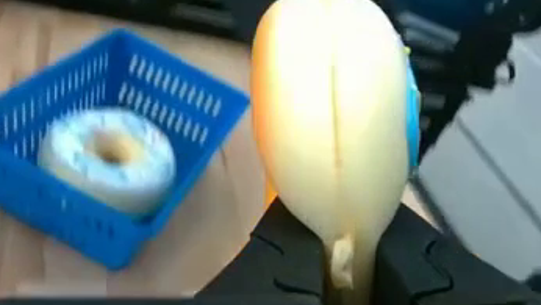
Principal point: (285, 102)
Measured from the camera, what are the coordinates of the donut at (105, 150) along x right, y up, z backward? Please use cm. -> (-11.2, -3.1, -31.4)
